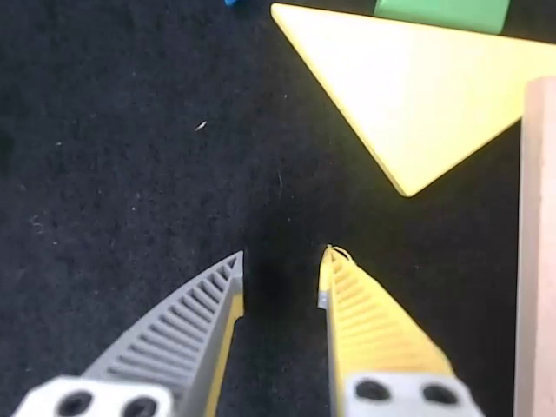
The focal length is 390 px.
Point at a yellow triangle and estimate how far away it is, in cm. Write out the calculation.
Pixel: (408, 87)
Endpoints: (392, 182), (415, 24)
Apparent span = √((415 - 392)² + (182 - 24)²) = 160 px
Real span ≈ 4.4 cm
Depth = focal length · real span / apparent span = 390 · 4.4 / 160 = 10.7 cm
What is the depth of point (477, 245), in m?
0.123
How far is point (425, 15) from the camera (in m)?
0.109
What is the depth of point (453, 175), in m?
0.121
